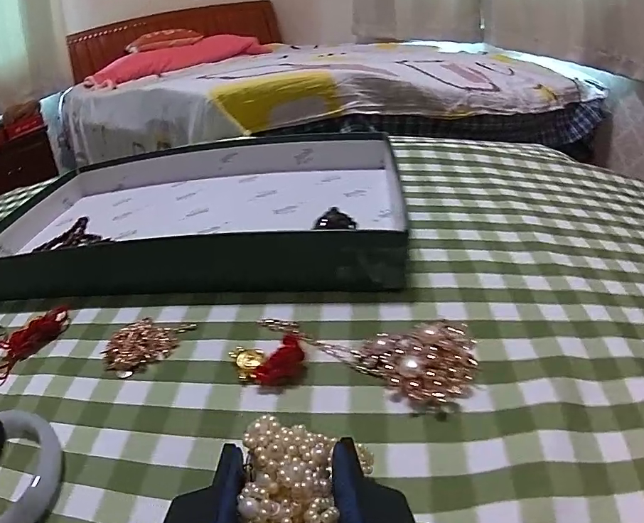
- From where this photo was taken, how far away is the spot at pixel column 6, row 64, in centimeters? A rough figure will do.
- 178cm
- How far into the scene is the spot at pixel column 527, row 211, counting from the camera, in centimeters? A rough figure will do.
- 32cm
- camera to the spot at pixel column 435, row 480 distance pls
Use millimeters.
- 129mm
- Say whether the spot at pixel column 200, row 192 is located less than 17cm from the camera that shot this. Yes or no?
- no
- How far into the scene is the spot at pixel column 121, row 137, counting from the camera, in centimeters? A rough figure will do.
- 103cm
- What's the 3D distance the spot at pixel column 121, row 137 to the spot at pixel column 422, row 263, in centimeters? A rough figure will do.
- 103cm
